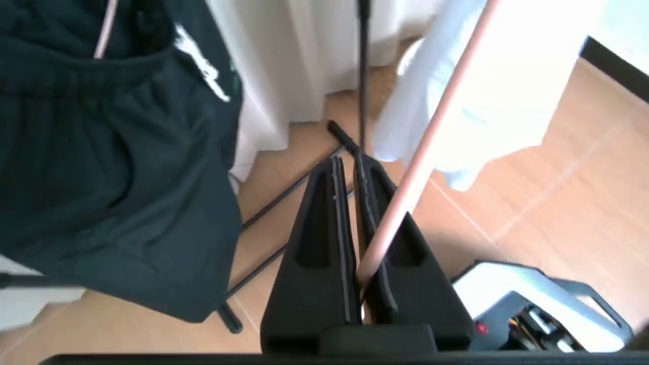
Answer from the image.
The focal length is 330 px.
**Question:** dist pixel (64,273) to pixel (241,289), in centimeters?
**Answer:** Around 98.8 centimeters, point to point.

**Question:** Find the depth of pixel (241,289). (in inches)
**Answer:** Around 49.0 inches.

